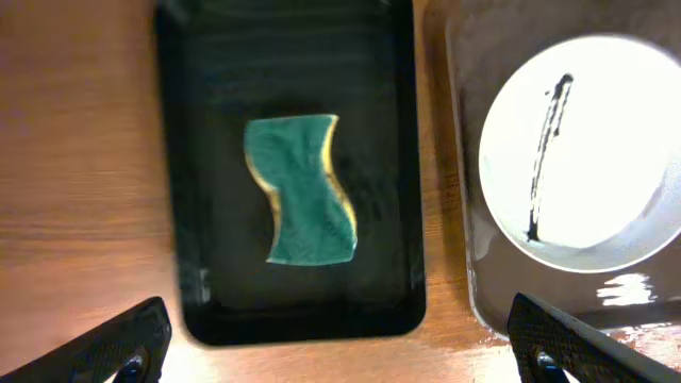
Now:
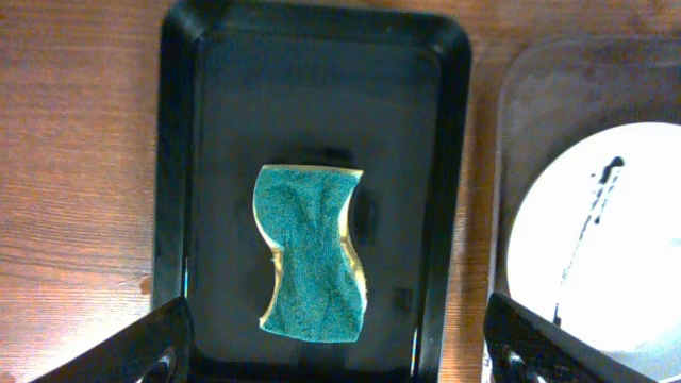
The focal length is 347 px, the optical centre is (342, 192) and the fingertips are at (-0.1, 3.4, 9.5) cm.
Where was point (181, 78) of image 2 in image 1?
[173, 58]
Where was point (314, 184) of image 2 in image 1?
[295, 129]
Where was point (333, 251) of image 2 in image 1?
[320, 185]
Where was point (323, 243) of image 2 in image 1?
[310, 179]
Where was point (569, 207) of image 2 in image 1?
[527, 124]
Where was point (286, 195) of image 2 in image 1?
[273, 141]
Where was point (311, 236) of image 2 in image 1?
[299, 174]
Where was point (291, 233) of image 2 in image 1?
[282, 174]
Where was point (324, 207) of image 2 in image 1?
[307, 148]
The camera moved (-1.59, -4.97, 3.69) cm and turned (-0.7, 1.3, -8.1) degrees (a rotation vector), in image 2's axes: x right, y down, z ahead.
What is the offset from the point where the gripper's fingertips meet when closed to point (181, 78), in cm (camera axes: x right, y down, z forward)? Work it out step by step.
In image 1: (173, 58)
Lens distortion: small
With the camera's turn undone = (173, 58) rotated by (0.7, -1.3, 8.1) degrees = (184, 28)
Disparity in y = 28 - 78 = -50 px
Pixels from centre = 28 - 192 = -164 px
Depth = (focal length · move down - pixels from centre · move ahead) / disparity = (347 · (-4.97) - (-164) · 3.69) / (-50) = (-1724.59 - (-605.16)) / (-50) = -1119.43 / (-50) = 22.4 cm
Right of the camera = (x - centre x) · depth / focal length = (181 - 342) · 22.4 / 347 = -10.4 cm
Down from the camera = (y - centre y) · depth / focal length = (78 - 192) · 22.4 / 347 = -7.4 cm
Offset = (right, down, depth) - fingertips = (-10.4, -7.4, 22.4) - (-0.1, 3.4, 9.5) = (-10.3, -10.8, 12.9) cm
Would closing now pinch that exact spot? no
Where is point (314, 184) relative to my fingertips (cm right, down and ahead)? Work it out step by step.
In image 1: (295, 129)
Lens distortion: small
With the camera's turn undone = (295, 129) rotated by (0.7, -1.3, 8.1) degrees = (297, 118)
Disparity in y = 118 - 184 = -66 px
Pixels from centre = 118 - 192 = -74 px
Depth = (focal length · move down - pixels from centre · move ahead) / disparity = (347 · (-4.97) - (-74) · 3.69) / (-66) = (-1724.59 - (-273.06)) / (-66) = -1451.53 / (-66) = 22.0 cm
Right of the camera = (x - centre x) · depth / focal length = (314 - 342) · 22.0 / 347 = -1.8 cm
Down from the camera = (y - centre y) · depth / focal length = (184 - 192) · 22.0 / 347 = -0.5 cm
Offset = (right, down, depth) - fingertips = (-1.8, -0.5, 22.0) - (-0.1, 3.4, 9.5) = (-1.7, -3.9, 12.5) cm
Would closing now pinch that exact spot? no
